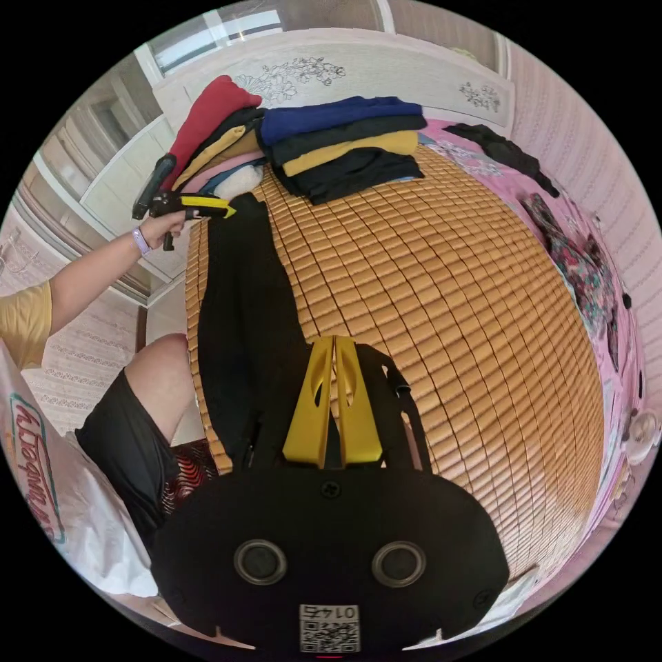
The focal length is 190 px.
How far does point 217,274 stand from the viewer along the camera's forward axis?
291 mm

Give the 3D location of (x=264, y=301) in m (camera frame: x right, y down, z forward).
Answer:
(-0.094, -0.047, 0.257)

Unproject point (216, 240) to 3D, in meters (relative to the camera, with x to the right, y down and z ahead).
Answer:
(-0.235, -0.193, 0.322)

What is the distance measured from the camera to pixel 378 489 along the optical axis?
0.042 m

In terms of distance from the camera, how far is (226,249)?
304 mm

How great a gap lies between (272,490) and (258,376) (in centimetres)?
20.4

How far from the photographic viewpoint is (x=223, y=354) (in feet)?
0.799

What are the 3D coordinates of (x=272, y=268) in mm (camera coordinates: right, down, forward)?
(-91, -101, 274)

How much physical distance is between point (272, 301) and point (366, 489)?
0.249m

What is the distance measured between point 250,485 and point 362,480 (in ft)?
0.105

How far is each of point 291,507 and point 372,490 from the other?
2.3 centimetres

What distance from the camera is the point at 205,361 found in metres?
0.246

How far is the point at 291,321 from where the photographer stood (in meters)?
0.243

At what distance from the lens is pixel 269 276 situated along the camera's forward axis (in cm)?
26.9

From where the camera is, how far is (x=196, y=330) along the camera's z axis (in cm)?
26.5

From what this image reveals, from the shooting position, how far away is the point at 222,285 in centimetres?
28.0
